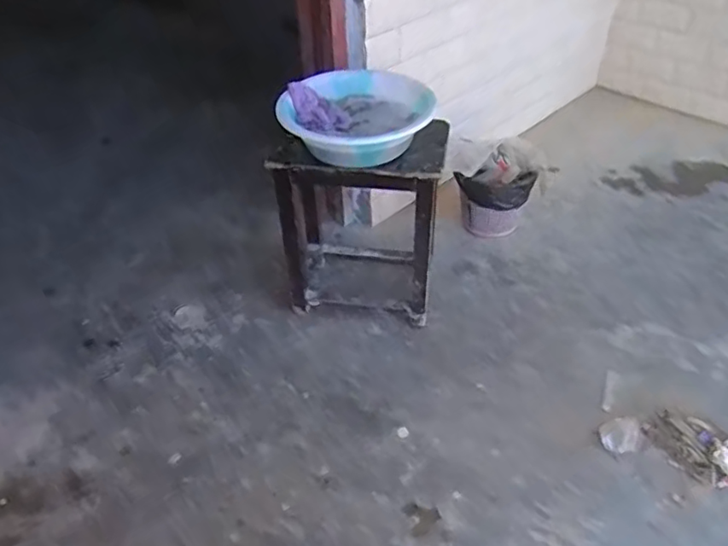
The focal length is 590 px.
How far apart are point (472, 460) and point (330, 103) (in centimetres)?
84.4

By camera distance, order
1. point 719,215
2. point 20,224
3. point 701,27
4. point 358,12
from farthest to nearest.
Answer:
point 701,27
point 719,215
point 20,224
point 358,12

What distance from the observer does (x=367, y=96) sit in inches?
54.75

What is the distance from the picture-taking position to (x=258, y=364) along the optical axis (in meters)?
1.473

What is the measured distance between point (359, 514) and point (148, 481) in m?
0.450

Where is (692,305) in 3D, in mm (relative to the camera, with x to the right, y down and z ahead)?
(917, 92, 1653)

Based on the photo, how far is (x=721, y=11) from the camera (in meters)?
2.082

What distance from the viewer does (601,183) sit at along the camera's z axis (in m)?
2.033

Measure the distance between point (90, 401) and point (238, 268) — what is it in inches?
23.54

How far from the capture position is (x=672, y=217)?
1914mm

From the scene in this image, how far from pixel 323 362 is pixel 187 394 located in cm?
33.5

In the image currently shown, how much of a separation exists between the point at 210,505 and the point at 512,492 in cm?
61.8

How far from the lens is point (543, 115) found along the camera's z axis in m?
2.388

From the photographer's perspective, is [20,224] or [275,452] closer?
[275,452]

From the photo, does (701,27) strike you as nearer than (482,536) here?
No

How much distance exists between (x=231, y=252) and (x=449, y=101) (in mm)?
840

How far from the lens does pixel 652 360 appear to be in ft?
4.721

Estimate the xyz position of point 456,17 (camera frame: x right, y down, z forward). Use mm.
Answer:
(274, -760, 1760)

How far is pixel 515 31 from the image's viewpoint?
201.8cm

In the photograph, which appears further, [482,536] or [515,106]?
[515,106]

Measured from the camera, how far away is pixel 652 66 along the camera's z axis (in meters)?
2.351

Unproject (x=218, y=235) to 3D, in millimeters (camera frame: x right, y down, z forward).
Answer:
(-467, -119, 1893)

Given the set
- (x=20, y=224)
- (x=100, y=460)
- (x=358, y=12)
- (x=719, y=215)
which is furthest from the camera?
(x=719, y=215)
